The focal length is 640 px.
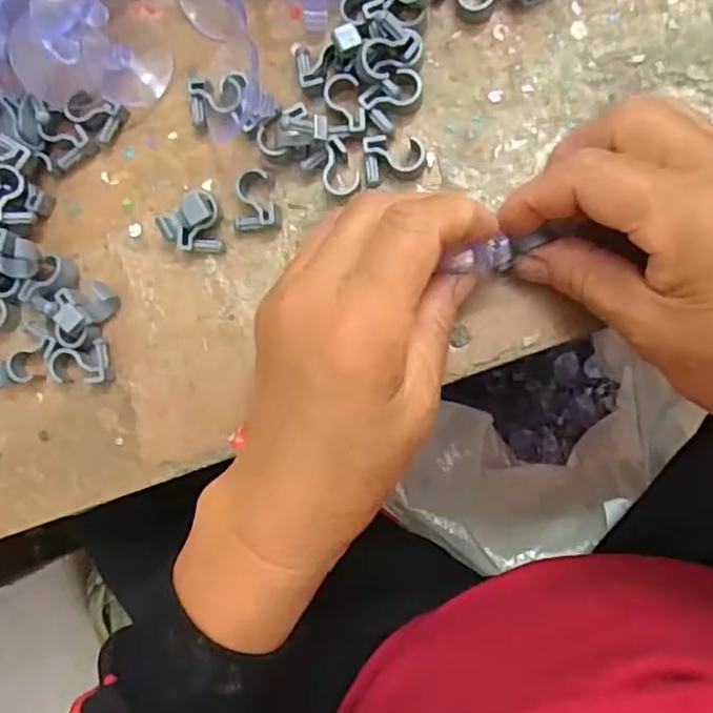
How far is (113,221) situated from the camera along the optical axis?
0.935ft

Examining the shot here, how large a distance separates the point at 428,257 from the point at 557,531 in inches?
14.69

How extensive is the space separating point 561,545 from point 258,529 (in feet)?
1.12

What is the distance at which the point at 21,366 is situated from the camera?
28.3 cm

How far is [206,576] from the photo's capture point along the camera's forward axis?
21.8cm

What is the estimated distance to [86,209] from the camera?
287mm

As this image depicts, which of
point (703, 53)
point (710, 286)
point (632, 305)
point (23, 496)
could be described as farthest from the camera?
point (23, 496)

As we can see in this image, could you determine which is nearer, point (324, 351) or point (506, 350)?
point (324, 351)

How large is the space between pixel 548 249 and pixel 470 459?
1.003ft

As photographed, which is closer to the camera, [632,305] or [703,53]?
[632,305]

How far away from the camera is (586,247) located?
8.95 inches

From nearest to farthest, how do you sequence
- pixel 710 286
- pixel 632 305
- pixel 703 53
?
pixel 710 286
pixel 632 305
pixel 703 53

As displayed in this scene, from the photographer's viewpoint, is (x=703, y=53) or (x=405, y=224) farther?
(x=703, y=53)

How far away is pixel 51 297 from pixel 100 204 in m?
0.05

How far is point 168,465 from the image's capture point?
10.85 inches

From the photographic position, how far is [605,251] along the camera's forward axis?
222mm

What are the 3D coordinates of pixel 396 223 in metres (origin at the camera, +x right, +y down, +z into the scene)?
(0.012, -0.040, 0.195)

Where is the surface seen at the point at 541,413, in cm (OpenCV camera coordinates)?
(22.7, 7.0, 79.0)

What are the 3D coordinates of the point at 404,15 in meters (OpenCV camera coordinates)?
(0.020, -0.142, 0.267)

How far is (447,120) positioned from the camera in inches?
10.48

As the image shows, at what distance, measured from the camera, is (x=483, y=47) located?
0.870ft

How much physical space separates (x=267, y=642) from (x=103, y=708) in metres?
0.06

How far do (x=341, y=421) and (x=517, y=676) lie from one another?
159mm
